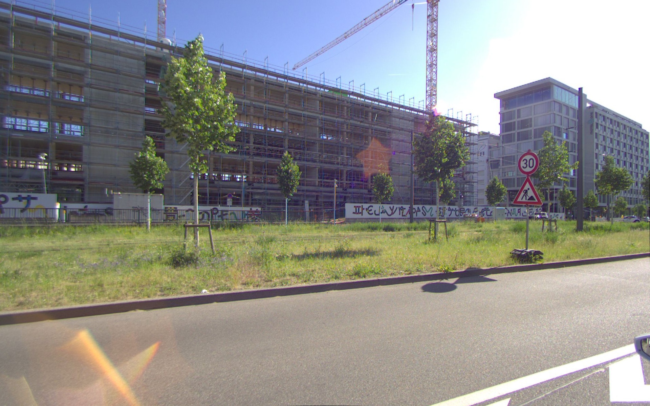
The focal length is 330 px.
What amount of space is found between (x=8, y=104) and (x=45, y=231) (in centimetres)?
2344

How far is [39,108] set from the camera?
37.3 m

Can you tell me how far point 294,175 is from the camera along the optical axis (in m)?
26.9

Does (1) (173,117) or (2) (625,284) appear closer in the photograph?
(2) (625,284)

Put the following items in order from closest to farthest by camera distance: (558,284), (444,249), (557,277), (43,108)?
(558,284)
(557,277)
(444,249)
(43,108)

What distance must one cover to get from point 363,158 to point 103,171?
139ft

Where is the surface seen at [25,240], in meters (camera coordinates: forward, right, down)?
(14.00, -12.67, 1.41)

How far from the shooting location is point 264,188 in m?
46.1

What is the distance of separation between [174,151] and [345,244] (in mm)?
35611

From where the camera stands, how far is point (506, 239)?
12.3 metres

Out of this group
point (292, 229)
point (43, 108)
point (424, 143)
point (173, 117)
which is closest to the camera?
point (173, 117)

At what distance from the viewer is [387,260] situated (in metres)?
7.87

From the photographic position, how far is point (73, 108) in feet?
122

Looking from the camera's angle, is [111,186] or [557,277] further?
[111,186]

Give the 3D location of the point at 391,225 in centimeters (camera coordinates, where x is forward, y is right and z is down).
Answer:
(2724, 521, 159)

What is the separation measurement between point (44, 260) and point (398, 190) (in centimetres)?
5794

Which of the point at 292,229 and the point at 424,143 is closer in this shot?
the point at 424,143

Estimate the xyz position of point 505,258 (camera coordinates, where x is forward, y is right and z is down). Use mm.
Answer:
(8639, 4608, 1332)

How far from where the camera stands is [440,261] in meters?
8.09

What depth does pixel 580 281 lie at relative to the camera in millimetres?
6856

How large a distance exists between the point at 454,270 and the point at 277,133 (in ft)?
146

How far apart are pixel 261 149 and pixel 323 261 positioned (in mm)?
41135

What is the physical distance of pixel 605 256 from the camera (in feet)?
33.0
